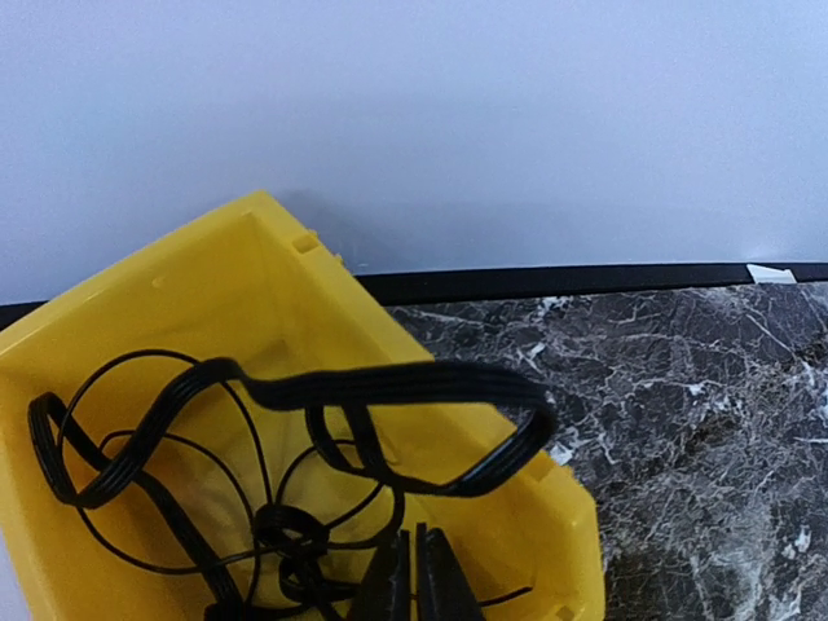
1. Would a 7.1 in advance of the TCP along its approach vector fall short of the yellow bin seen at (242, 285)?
no
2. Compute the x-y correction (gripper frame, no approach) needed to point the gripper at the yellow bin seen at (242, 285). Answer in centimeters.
To center the yellow bin seen at (242, 285) on the tool axis, the gripper moves 6.1 cm to the left and 3.4 cm up.
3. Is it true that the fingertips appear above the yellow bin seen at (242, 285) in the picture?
No.
